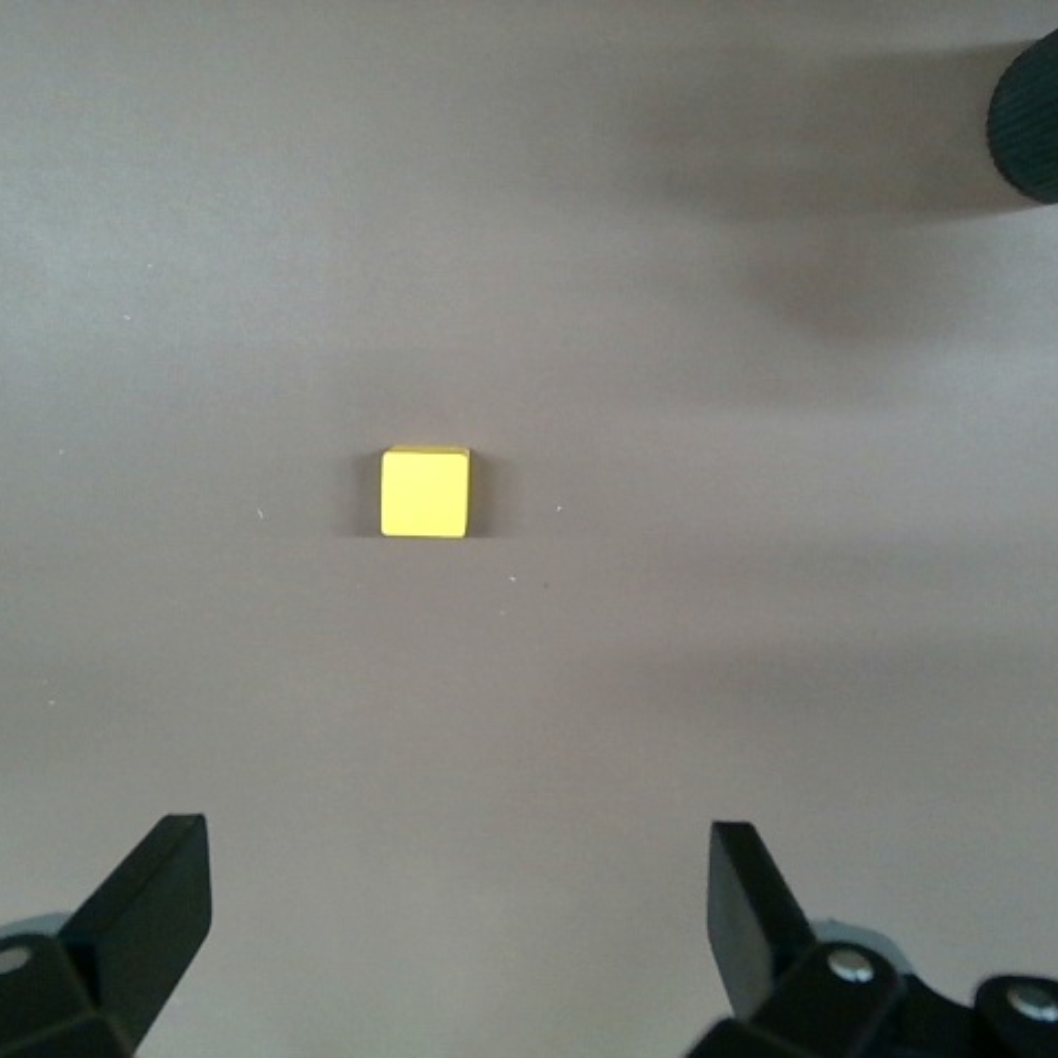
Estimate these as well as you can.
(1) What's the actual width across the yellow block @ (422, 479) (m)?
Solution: 0.050 m
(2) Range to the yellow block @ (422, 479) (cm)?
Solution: 50.1 cm
